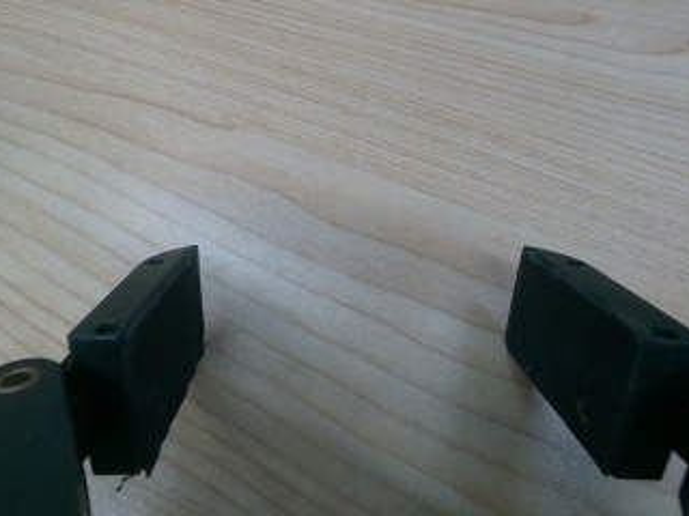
**Question:** what depth is the spot at [360, 259] at
A rough figure will do.
**Answer:** 12 cm

**Question:** which is nearer, the spot at [446, 224] or the spot at [108, 65]
**Answer:** the spot at [446, 224]

**Question:** i need the depth for the spot at [212, 44]
A rough figure will do.
**Answer:** 16 cm

